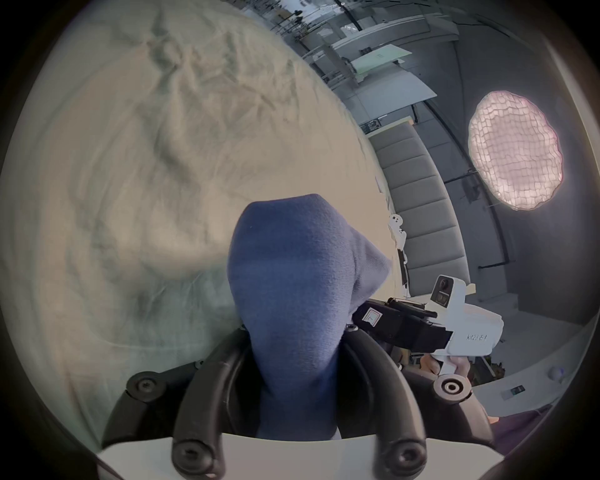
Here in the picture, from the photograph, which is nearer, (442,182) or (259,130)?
(259,130)

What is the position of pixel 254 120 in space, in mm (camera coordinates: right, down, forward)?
(-53, -139, 172)

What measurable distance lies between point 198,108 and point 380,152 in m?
1.22

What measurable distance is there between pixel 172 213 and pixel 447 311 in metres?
0.28

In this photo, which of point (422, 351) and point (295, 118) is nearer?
point (422, 351)

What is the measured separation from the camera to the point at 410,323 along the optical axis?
16.2cm

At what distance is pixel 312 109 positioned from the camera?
1.148ft

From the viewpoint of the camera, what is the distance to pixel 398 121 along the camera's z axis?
38.29 inches

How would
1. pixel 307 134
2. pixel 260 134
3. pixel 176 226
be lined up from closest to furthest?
pixel 176 226 < pixel 260 134 < pixel 307 134

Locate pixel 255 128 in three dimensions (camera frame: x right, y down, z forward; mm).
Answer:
(-50, -125, 170)

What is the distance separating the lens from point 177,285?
8.4cm

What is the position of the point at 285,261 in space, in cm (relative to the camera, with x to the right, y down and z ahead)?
(-0.6, 0.9, 7.2)

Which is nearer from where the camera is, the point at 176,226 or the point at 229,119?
the point at 176,226

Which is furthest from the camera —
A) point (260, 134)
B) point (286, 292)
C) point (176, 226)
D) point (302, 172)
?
point (302, 172)

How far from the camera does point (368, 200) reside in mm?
505

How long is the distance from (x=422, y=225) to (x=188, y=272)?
3.402ft

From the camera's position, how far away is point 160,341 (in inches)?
2.62

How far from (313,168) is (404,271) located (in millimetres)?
698

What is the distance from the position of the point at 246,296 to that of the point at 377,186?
0.79 meters

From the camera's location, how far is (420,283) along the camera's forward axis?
77.4cm

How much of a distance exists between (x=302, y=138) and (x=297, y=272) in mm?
257

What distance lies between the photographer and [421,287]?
2.516ft

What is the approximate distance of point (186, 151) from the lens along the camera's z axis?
102 millimetres
